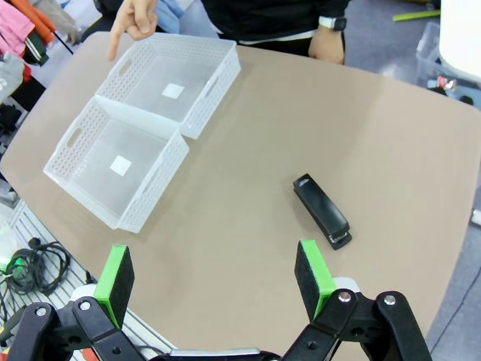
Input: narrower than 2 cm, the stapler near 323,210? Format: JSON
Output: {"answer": false}
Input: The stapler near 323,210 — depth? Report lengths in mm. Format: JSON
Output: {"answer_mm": 402}
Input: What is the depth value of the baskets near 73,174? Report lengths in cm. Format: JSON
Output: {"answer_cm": 69.8}
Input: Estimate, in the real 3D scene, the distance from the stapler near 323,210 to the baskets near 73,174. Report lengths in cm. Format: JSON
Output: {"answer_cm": 56.9}
